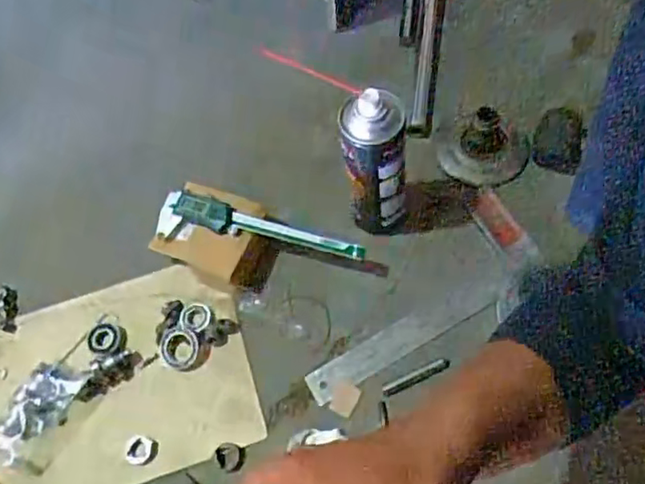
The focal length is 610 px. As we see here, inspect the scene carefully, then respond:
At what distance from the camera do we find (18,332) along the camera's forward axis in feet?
2.338

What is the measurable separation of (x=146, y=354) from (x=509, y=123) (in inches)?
19.09

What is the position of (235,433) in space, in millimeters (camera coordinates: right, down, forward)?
(-89, 198, 640)

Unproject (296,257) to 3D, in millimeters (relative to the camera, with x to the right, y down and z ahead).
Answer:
(-28, 17, 667)

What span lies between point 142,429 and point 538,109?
556 millimetres

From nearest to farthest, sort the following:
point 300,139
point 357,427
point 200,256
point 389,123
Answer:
point 389,123, point 357,427, point 200,256, point 300,139

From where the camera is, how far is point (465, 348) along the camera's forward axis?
0.639 metres

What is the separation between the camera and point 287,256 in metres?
0.667

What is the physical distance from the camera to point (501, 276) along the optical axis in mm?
656

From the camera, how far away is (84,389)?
0.665m

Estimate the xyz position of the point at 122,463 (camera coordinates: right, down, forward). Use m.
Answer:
(-0.205, 0.227, 0.641)

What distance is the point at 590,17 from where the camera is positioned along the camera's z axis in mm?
592

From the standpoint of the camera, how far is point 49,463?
2.142ft

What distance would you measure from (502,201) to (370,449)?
0.480 meters

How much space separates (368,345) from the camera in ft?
2.159

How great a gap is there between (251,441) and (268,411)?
3.5cm

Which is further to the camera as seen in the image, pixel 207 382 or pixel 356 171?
pixel 207 382

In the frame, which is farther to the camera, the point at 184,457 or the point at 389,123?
the point at 184,457

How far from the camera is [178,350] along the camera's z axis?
68.0cm

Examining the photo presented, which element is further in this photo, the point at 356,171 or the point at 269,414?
the point at 269,414

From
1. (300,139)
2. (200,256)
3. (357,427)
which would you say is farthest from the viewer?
(300,139)

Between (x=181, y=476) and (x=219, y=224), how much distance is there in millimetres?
263

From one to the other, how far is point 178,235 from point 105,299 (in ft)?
0.396
